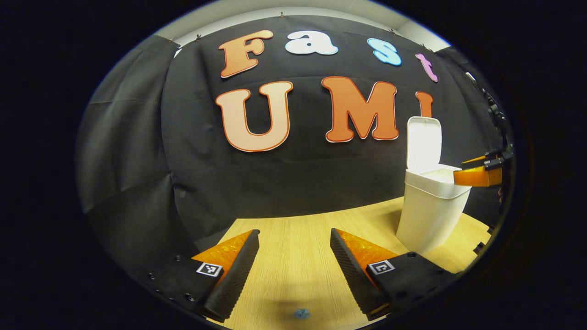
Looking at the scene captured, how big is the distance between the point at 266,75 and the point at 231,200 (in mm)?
620

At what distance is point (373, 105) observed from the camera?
49.0cm

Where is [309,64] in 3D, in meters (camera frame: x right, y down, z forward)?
(0.072, -0.485, 0.452)

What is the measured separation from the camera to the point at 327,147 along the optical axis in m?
0.55

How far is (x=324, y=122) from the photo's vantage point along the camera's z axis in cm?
52.3

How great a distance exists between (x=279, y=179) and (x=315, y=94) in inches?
16.23

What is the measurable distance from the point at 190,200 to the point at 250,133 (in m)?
0.41

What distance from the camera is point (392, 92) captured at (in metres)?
0.46

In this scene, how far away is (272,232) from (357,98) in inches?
27.64

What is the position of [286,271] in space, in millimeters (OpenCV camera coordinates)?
(-15, 326, 317)

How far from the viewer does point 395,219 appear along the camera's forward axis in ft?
1.55

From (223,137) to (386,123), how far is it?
2.300 ft

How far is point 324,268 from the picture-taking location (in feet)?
1.03

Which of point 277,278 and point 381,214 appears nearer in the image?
point 277,278

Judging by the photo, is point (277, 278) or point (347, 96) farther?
point (347, 96)

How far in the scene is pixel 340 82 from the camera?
0.47 m

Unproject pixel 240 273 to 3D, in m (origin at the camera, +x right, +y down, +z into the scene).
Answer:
(-0.037, 0.086, 0.075)

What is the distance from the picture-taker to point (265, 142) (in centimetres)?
54.6

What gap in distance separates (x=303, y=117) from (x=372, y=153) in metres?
0.33

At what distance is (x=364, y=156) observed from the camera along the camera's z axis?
561mm

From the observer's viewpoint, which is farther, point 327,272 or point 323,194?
point 323,194
